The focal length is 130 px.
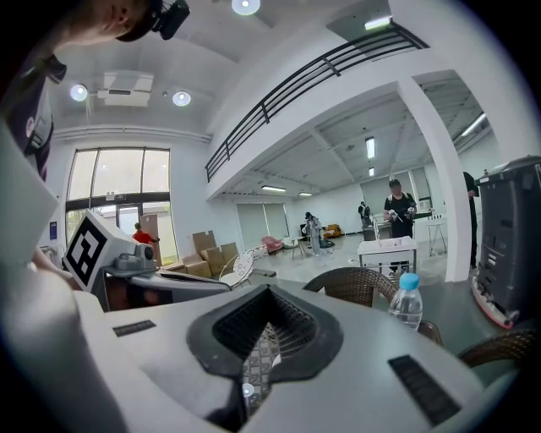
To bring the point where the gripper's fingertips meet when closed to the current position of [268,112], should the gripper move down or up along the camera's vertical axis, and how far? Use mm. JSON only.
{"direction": "up", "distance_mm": 2153}

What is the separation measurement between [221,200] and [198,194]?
775mm

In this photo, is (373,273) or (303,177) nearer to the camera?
(373,273)

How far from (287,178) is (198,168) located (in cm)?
299.0

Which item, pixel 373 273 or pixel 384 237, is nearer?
pixel 373 273

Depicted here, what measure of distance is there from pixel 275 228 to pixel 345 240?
2.944 m

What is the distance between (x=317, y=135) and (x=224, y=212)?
11.382ft

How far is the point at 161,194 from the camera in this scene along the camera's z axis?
3.115 m

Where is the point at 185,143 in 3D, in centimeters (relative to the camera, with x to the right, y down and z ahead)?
(-292.0, -265.8, 348.7)

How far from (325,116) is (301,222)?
17.068ft

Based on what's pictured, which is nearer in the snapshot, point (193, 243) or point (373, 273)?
point (373, 273)

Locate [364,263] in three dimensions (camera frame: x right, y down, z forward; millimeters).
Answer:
(1088, 492, 1250)

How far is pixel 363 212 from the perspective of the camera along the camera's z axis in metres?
4.411

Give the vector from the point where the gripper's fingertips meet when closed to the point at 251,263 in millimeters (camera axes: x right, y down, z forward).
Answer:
(-215, 427, 1291)

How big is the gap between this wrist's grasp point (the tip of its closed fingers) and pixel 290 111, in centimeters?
228.5

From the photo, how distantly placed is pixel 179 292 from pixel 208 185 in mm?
4132

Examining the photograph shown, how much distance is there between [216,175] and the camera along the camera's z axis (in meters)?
3.168

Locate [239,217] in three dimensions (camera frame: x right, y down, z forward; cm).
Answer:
(-115.9, -12.0, 462.6)

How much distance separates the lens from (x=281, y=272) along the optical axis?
3.009 m

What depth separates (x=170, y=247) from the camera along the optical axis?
123.00 inches

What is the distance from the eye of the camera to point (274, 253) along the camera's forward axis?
509.3 centimetres

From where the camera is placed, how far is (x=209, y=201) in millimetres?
3833

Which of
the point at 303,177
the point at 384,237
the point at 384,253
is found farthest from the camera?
the point at 303,177

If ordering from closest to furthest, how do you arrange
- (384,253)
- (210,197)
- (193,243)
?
(384,253), (193,243), (210,197)

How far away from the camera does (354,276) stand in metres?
0.581

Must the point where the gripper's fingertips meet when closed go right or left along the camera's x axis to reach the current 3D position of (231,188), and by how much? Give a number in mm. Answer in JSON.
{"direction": "left", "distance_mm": 1248}

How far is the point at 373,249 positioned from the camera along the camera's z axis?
1.211 metres
